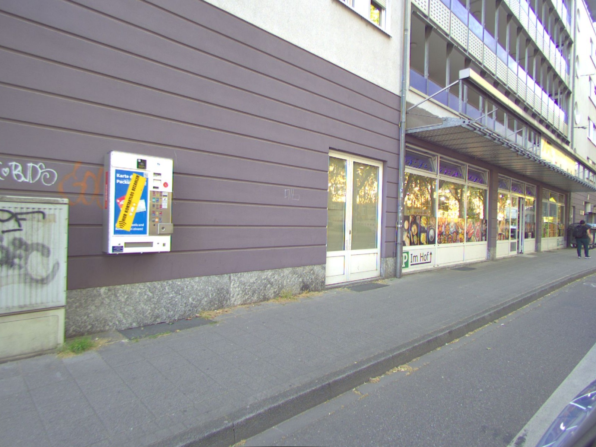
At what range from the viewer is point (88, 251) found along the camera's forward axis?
382 centimetres

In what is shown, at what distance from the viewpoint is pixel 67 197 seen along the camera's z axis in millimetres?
3389

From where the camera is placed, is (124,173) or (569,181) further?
(569,181)

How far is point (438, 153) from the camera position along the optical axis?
10020 millimetres

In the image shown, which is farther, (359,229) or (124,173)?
(359,229)

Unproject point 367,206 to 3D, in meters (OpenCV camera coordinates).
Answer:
(1.44, -0.34, 7.73)

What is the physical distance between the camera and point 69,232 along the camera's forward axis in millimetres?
3670

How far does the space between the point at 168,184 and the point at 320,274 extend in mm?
3241

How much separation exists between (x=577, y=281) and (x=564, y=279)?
85 centimetres

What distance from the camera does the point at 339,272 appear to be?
706 centimetres

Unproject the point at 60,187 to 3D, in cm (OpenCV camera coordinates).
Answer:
(-237, -34, 360)

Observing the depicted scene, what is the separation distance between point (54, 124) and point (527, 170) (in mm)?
15853

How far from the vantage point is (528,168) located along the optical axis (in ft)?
45.4

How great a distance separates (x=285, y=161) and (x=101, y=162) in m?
2.71

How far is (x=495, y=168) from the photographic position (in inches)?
501

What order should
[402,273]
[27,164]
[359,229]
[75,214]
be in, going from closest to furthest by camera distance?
1. [27,164]
2. [75,214]
3. [359,229]
4. [402,273]

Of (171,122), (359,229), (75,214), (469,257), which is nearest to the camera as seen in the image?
(75,214)

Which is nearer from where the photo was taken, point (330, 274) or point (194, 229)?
point (194, 229)

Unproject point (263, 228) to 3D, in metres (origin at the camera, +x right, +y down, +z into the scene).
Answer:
(-0.52, 0.07, 5.53)

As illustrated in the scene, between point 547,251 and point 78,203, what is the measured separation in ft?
59.5

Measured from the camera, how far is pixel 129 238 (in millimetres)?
3853

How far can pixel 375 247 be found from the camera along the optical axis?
788 cm

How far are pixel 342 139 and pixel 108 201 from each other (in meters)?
4.27
